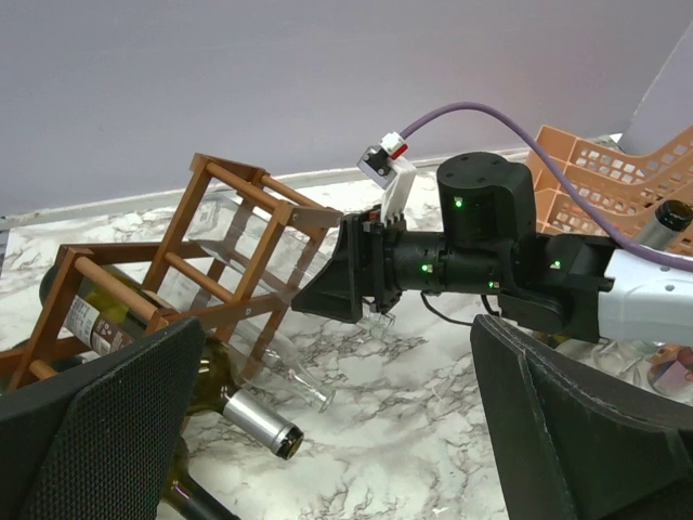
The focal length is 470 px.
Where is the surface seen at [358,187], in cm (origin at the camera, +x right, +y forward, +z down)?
(2.2, 81.5, -12.4)

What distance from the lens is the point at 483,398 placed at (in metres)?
0.137

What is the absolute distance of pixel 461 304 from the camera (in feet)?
2.212

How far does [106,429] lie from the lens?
90mm

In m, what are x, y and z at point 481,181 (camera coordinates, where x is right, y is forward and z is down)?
(0.104, 0.360, -0.061)

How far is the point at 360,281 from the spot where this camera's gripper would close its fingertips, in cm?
28.6

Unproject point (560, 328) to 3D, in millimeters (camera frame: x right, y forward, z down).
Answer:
(168, 362, 54)

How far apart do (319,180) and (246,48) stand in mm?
252

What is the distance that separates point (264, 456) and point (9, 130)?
21.54 inches

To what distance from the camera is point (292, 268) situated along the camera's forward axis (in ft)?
1.705

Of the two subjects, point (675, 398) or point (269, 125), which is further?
point (269, 125)

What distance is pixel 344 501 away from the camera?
50.6 cm

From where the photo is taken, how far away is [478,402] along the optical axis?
1.916 ft

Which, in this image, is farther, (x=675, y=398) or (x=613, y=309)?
(x=675, y=398)

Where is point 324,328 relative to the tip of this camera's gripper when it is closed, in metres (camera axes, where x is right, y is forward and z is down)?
(-0.027, 0.488, 0.073)

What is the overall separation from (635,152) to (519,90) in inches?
13.67

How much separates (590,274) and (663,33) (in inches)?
28.09

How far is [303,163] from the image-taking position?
816 millimetres

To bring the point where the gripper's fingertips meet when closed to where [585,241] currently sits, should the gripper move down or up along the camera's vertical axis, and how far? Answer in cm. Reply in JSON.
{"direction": "up", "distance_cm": 3.6}

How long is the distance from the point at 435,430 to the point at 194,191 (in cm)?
38.8

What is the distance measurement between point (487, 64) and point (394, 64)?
165 millimetres

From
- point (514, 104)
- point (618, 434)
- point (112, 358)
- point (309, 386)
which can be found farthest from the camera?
point (514, 104)

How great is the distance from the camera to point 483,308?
67.3 cm

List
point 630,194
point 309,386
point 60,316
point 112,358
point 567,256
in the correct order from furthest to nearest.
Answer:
point 630,194, point 309,386, point 60,316, point 567,256, point 112,358

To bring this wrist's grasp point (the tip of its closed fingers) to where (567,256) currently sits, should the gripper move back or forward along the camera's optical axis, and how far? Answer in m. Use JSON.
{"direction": "forward", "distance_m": 0.222}

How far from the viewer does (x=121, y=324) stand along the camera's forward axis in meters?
0.416
